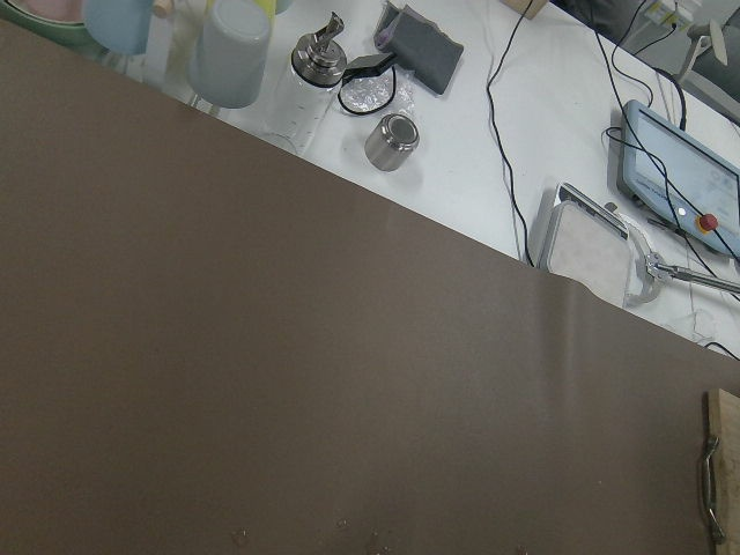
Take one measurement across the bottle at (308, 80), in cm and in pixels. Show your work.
Real span: about 5.2 cm
Endpoints: (285, 70), (336, 93)
Apparent span = sqrt((336 - 285)^2 + (93 - 70)^2) = 56 px
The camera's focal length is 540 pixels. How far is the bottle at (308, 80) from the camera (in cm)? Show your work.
Distance = focal length * real span / apparent span = 540 * 5.2 / 56 = 50.1 cm
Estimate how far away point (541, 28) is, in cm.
98.9
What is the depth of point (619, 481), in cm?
55.2
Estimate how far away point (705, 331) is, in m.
0.854
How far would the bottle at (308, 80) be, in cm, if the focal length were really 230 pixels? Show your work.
Distance = focal length * real span / apparent span = 230 * 5.2 / 56 = 21.4 cm
